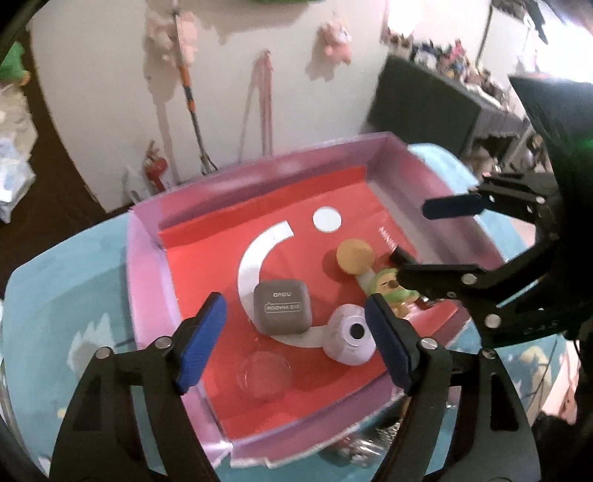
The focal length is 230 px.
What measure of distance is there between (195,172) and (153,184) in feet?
0.84

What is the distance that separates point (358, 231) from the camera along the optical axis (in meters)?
0.24

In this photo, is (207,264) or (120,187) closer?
(207,264)

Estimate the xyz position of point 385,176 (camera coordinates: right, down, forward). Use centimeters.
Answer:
(12.7, -8.4, 29.6)

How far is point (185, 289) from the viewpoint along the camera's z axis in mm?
195

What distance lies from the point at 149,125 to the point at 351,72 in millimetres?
1096

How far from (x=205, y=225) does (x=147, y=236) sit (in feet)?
0.20

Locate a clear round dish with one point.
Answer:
[263, 375]

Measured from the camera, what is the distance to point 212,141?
1.06 metres

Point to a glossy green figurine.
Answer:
[395, 291]

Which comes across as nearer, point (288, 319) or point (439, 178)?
point (288, 319)

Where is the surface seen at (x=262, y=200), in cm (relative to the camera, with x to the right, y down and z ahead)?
(-3.3, -3.8, 23.1)

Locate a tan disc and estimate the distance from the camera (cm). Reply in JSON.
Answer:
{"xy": [354, 257], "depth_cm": 20.9}

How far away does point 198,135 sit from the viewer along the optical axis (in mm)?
844

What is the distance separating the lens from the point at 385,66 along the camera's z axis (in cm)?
102.1

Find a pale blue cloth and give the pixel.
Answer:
[66,297]

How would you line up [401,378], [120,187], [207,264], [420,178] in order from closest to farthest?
[401,378]
[207,264]
[420,178]
[120,187]

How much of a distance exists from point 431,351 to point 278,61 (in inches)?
46.15

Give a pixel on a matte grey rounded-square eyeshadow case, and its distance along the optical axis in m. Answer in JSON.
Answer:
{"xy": [282, 312], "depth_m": 0.175}

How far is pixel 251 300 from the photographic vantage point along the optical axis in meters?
0.20

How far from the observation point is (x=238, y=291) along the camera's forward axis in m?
0.20

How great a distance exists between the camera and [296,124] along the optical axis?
119.6 cm
